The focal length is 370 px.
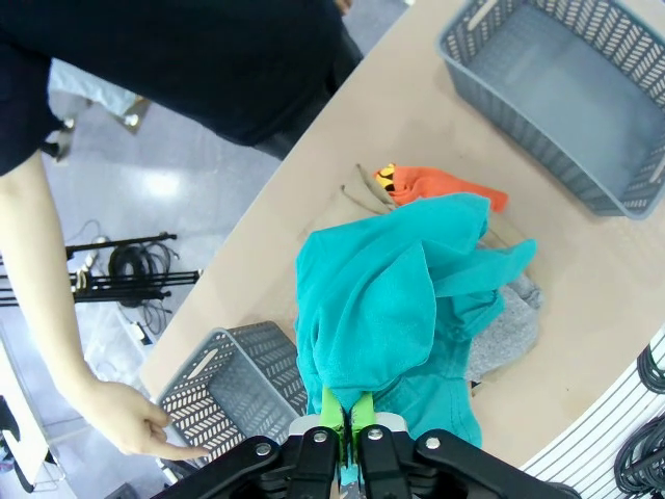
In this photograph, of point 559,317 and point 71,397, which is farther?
point 559,317

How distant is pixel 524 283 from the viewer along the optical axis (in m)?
0.389

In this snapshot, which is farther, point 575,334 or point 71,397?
point 575,334

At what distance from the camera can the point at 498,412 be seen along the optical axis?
480mm

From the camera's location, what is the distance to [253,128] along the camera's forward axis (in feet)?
1.963

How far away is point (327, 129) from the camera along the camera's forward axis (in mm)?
536

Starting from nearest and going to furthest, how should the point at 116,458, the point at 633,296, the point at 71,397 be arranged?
the point at 71,397 → the point at 633,296 → the point at 116,458

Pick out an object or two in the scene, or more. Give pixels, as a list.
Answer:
- teal garment [390, 312]

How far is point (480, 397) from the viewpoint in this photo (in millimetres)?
488

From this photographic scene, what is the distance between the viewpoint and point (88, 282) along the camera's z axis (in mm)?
1102

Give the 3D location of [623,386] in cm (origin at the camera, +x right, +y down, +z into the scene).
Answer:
(53.3, 22.3, 52.9)

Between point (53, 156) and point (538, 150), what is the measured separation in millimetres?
2942

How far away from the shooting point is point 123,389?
34.8 cm

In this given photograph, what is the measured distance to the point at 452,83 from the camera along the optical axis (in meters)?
0.470

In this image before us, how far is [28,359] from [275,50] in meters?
3.608

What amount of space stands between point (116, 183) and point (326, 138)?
1878 millimetres

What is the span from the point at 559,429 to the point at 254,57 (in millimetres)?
679

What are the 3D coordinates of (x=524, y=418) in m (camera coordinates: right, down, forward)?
(0.270, 0.220, 0.467)
